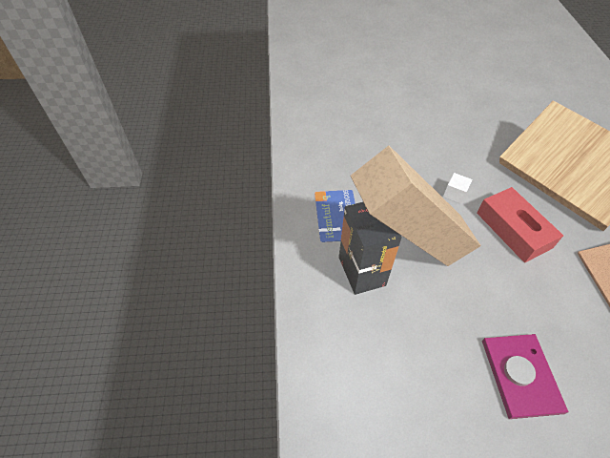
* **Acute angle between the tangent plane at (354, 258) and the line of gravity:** 0°
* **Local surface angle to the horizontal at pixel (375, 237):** 0°
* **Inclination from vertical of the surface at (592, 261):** 73°
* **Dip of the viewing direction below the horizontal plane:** 53°
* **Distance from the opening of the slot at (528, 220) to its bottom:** 1.3 cm
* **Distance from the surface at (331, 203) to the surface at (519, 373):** 30.0 cm
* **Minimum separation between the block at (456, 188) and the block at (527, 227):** 2.4 cm
